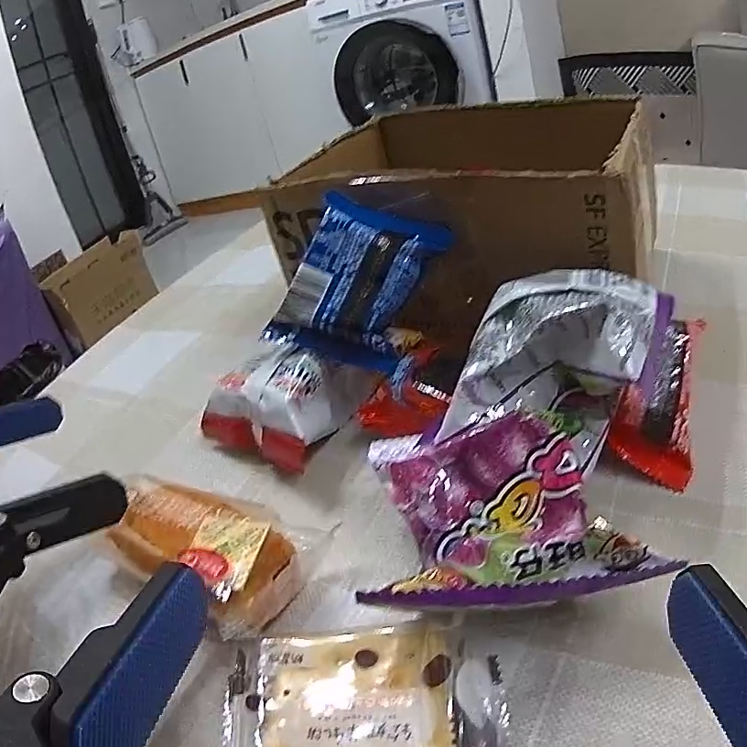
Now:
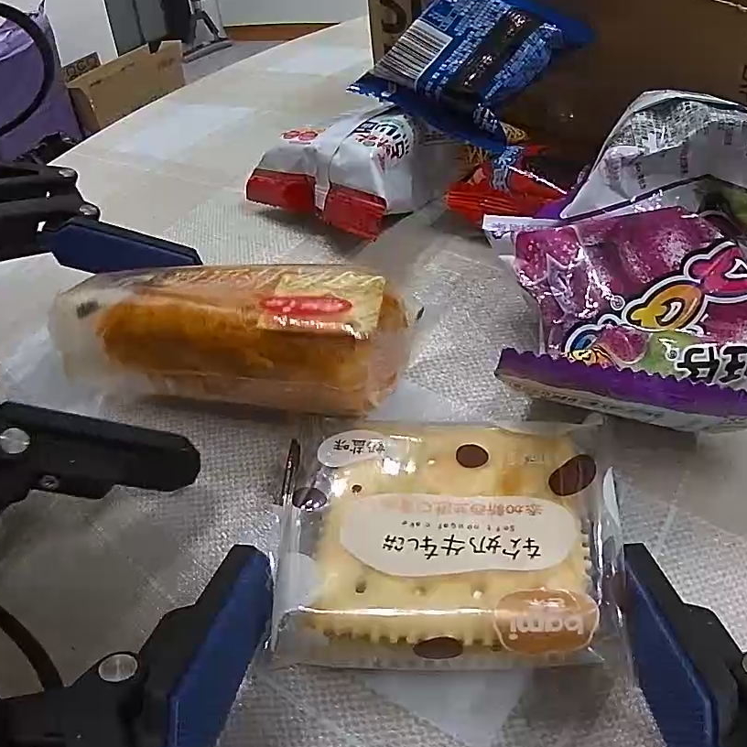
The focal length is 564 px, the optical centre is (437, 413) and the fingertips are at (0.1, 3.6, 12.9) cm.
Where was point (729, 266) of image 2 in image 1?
[559, 460]
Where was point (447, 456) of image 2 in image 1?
[348, 660]
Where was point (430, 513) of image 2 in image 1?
[337, 709]
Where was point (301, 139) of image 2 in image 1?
[233, 386]
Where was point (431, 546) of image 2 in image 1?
[339, 735]
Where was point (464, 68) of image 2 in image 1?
[346, 303]
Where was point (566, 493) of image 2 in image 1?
[434, 683]
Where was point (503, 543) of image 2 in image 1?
[388, 728]
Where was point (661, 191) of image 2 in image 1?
[520, 388]
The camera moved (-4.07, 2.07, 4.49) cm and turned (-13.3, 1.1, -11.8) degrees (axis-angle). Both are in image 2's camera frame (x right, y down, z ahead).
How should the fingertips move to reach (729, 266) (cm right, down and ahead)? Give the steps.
Same point in image 1: (559, 460)
Lens distortion: too large to triangulate
Depth by eye ≈ 13.3 cm
Right of the camera ≈ 7.8 cm
Down from the camera ≈ -3.9 cm
From the fingertips = (right, down, depth) − fingertips = (7.8, -3.9, 13.3) − (0.1, 3.6, 12.9) = (7.7, -7.5, 0.4) cm
Between the fingers? no
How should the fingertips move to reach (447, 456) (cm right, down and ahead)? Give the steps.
Same point in image 1: (348, 660)
Lens distortion: too large to triangulate
Depth by eye ≈ 13.0 cm
Right of the camera = (x − centre x) × depth / focal length = (447 − 437) × 13.0 / 564 = 0.2 cm
Down from the camera = (y − centre y) × depth / focal length = (456 − 413) × 13.0 / 564 = 1.0 cm
From the fingertips = (right, down, depth) − fingertips = (0.2, 1.0, 13.0) − (0.1, 3.6, 12.9) = (0.1, -2.6, 0.1) cm
Between the fingers? no
